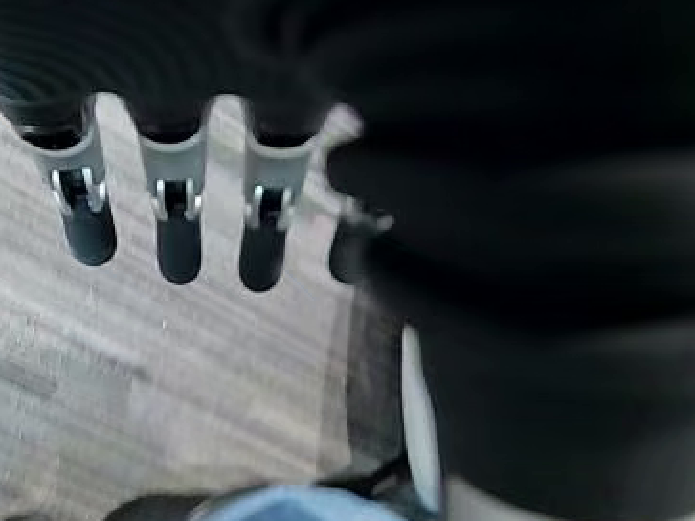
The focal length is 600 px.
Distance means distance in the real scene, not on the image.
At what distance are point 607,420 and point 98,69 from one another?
0.08 meters

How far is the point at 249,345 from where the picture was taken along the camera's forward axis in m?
0.64

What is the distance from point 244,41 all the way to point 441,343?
1.70 inches

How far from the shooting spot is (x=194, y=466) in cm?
58.1

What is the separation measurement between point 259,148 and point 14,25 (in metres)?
0.07

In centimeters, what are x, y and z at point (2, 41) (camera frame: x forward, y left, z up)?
(8.6, 4.9, 3.1)

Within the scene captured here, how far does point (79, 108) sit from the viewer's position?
0.399ft

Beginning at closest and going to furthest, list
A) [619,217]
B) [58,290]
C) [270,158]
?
[619,217] → [270,158] → [58,290]

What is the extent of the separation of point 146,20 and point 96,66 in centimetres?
1.7

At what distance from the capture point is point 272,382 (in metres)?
0.65

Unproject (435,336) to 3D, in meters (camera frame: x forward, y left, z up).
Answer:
(0.064, -0.009, -0.008)

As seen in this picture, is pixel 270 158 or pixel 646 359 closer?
pixel 646 359

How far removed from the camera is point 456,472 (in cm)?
7.0

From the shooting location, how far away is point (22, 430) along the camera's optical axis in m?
0.51

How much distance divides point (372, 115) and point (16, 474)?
57.4 cm

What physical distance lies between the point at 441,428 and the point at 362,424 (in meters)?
0.65

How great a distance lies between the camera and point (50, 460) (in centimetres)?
51.8

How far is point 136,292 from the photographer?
1.959ft

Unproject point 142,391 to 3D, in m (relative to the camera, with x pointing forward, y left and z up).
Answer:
(0.575, 0.207, -0.131)

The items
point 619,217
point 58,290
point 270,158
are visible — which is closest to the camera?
point 619,217

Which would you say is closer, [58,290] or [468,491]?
[468,491]

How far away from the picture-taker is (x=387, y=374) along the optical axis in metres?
0.73

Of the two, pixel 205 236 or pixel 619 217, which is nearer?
pixel 619 217
